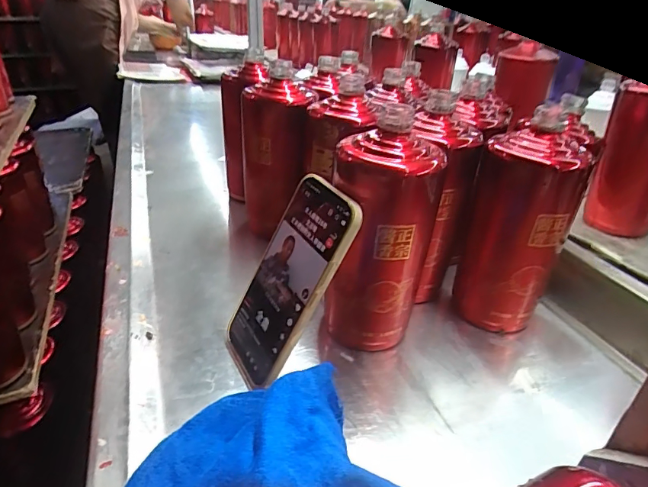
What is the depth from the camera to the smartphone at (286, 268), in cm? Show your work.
Opposite edges: (342, 192), (243, 379)
Actual size across the line of sight ~ 16.2 cm
Size in the image = sqrt((342 - 243)**2 + (379 - 192)**2) = 212 px
Focal length ~ 440 px
Depth = focal length * actual size / size in the image = 440 * 16.2 / 212 = 33.6 cm
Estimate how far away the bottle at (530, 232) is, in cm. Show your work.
Opposite edges: (555, 103), (485, 330)
Actual size across the line of sight ~ 20.9 cm
Size in the image = sqrt((555 - 485)**2 + (330 - 103)**2) = 238 px
Depth = focal length * actual size / size in the image = 440 * 20.9 / 238 = 38.6 cm
